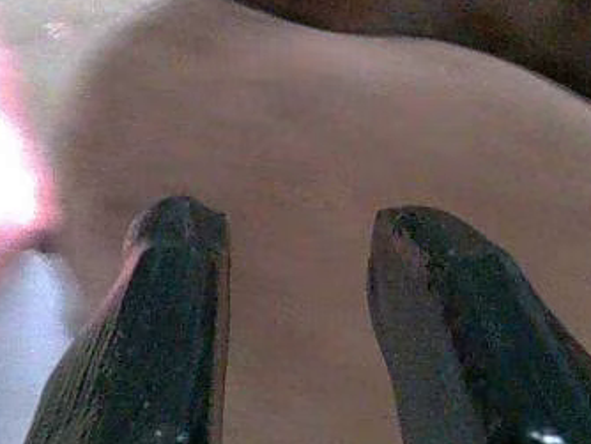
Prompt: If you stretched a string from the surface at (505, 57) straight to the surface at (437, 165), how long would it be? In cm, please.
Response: About 24.1 cm, straight-line.

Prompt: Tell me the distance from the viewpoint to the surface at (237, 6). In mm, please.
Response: 597 mm.

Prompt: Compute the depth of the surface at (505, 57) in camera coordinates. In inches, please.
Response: 26.1 in.

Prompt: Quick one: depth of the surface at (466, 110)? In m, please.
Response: I'd estimate 0.543 m.

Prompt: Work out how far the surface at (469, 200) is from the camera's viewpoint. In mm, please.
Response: Looks like 457 mm.

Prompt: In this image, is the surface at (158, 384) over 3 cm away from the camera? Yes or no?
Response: Yes

